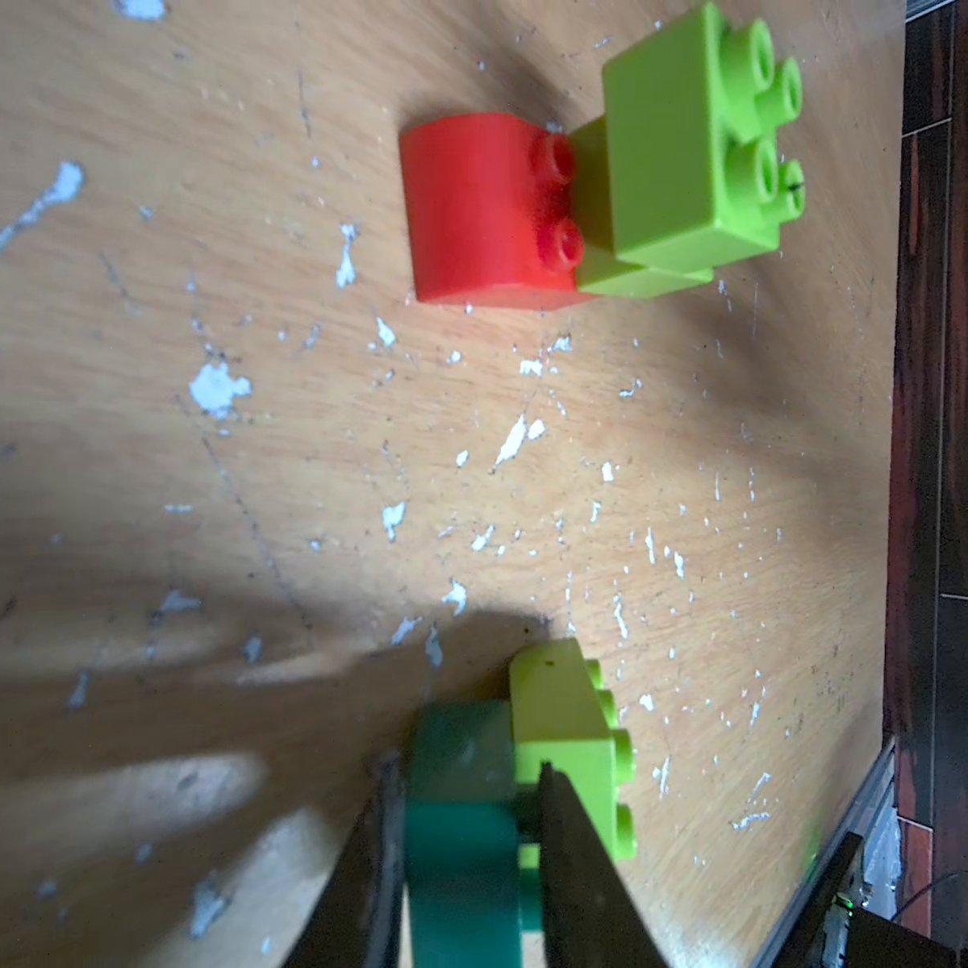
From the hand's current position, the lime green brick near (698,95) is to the right.
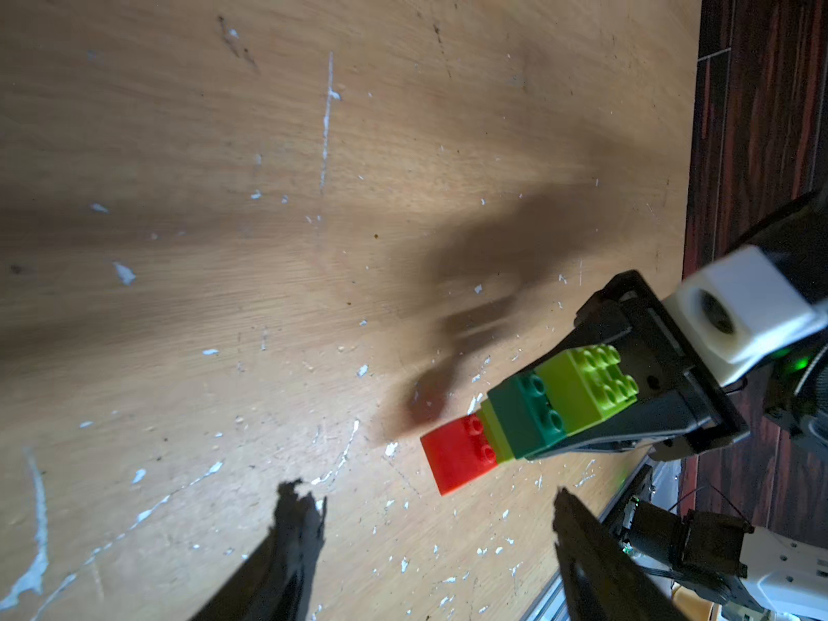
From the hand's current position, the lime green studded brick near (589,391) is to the right.
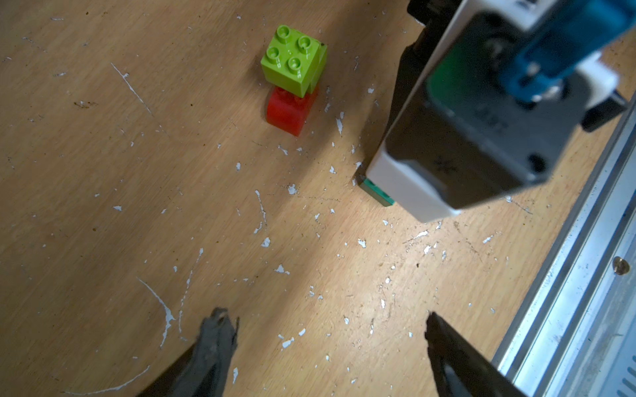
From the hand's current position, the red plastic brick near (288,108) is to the left.
